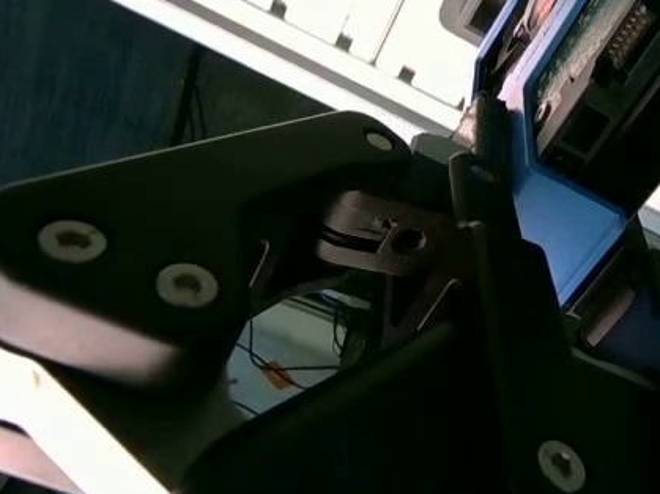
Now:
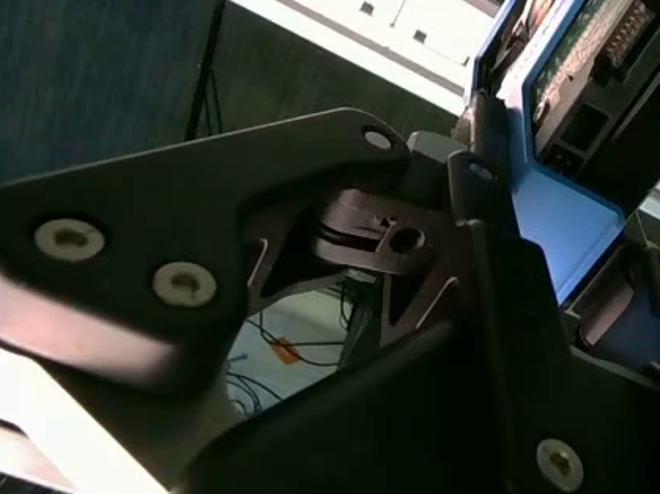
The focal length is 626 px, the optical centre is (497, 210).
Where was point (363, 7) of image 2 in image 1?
[339, 40]
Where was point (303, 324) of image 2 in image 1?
[294, 349]
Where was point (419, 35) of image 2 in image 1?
[406, 73]
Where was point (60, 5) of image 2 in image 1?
[38, 16]
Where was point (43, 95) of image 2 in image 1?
[22, 109]
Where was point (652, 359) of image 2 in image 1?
on the gripper
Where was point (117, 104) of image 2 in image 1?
[99, 119]
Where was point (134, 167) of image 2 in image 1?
on the gripper
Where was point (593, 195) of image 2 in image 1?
moved
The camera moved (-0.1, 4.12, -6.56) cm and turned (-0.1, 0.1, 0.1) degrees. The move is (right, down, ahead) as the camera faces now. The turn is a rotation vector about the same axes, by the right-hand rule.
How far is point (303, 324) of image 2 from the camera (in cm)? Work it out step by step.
Match in image 1: (294, 349)
Lens distortion: small
Corrected for the turn = (294, 349) rotated by (0.1, -0.1, -0.1) degrees = (293, 348)
Shift in y = 348 - 324 = 24 px
Pixels from centre = 348 - 210 = 138 px
Depth = (focal length * move down - pixels from centre * move ahead) / shift = (626 * 4.12 - 138 * (-6.56)) / 24 = (2579.12 - (-905.28)) / 24 = 3484.4 / 24 = 145.2 cm
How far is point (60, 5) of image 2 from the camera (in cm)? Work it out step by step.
Match in image 1: (38, 16)
Lens distortion: too large to triangulate
Estimated depth: about 124.1 cm
